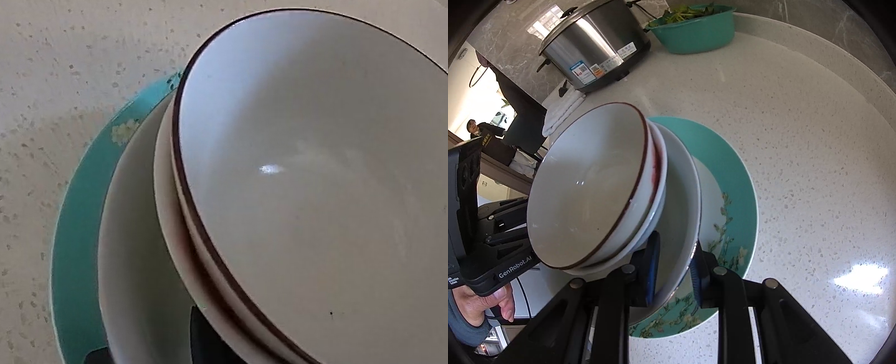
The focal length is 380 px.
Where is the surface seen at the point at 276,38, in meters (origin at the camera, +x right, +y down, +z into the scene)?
(0.016, -0.042, 0.107)

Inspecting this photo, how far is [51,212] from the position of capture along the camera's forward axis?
0.575 feet

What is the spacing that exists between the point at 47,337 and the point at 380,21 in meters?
0.389

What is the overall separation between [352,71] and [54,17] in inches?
8.66

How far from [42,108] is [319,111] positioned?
0.159 meters

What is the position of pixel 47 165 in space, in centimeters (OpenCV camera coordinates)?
(-9.1, -1.0, 18.7)

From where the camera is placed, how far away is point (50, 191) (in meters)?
0.180

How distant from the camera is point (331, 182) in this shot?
0.401ft

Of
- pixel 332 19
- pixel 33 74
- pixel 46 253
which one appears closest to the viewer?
pixel 332 19

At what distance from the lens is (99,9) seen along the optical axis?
0.258 meters

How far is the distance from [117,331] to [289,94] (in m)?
0.083

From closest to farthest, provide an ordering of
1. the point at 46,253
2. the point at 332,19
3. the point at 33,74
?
the point at 332,19 < the point at 46,253 < the point at 33,74

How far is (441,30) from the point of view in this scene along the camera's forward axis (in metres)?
0.396

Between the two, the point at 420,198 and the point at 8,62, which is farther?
the point at 8,62

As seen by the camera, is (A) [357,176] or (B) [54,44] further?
(B) [54,44]

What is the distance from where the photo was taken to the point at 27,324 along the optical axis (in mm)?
147

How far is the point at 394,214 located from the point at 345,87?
0.146 ft

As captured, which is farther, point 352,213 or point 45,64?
point 45,64

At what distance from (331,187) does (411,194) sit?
1.17 inches

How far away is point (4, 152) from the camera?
0.184 meters

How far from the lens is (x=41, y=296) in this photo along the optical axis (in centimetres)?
15.5

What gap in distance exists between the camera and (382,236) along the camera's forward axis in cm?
11.4

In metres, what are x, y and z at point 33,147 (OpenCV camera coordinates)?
(-0.102, -0.021, 0.190)
